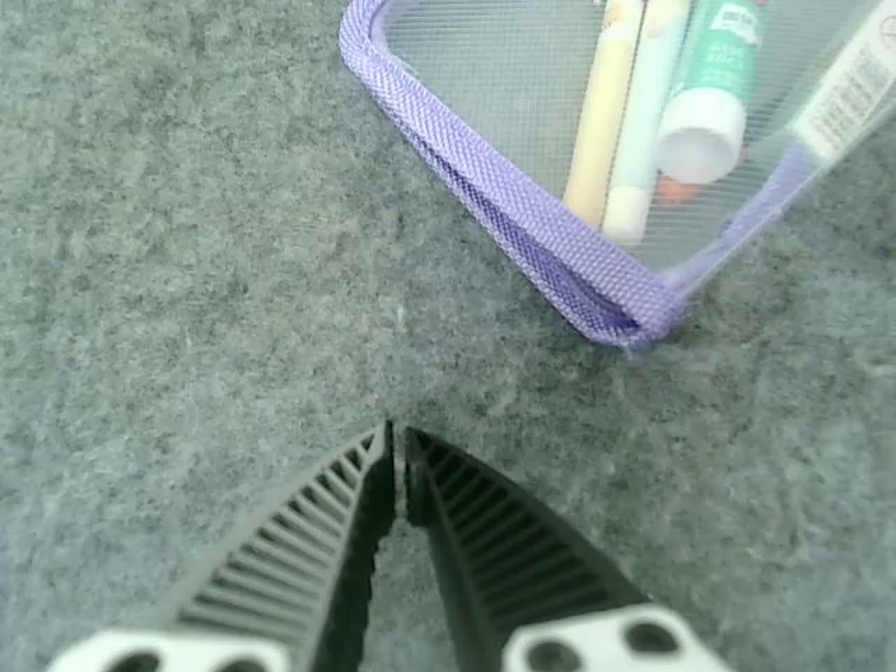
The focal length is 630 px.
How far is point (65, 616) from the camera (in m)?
0.14
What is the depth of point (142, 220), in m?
0.17
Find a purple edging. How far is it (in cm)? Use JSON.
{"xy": [608, 276], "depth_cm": 13.3}
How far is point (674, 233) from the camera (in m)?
0.17
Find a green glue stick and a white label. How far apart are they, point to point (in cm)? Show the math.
Green glue stick: at (704, 118), depth ≈ 15.0 cm
White label: at (860, 77), depth ≈ 16.1 cm
Difference in the image plane ≈ 4.7 cm
Depth difference = 16.1 - 15.0 = 1.1 cm
Total distance = √(difference in the image plane² + depth difference²) = √(4.7² + 1.1²) = 4.8 cm
